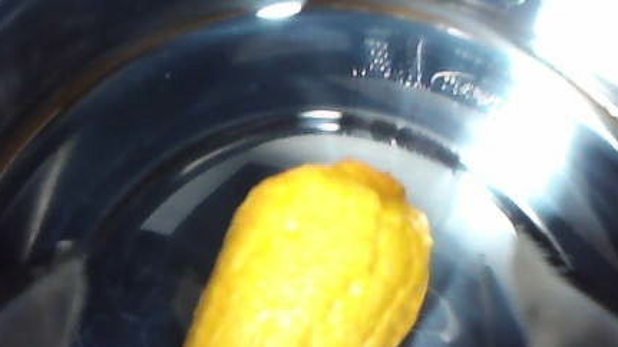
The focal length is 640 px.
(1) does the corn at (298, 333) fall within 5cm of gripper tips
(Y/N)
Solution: Y
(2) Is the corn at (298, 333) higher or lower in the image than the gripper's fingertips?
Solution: lower
